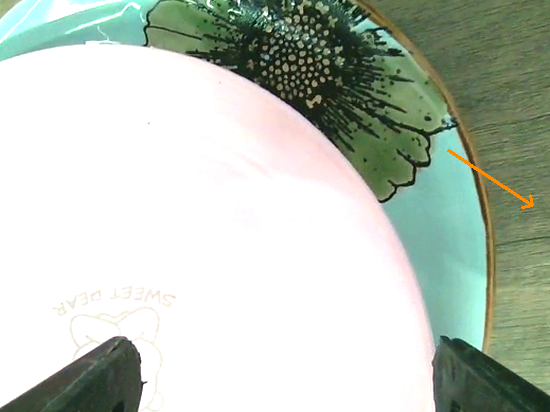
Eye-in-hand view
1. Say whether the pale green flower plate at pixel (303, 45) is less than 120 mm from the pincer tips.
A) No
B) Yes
B)
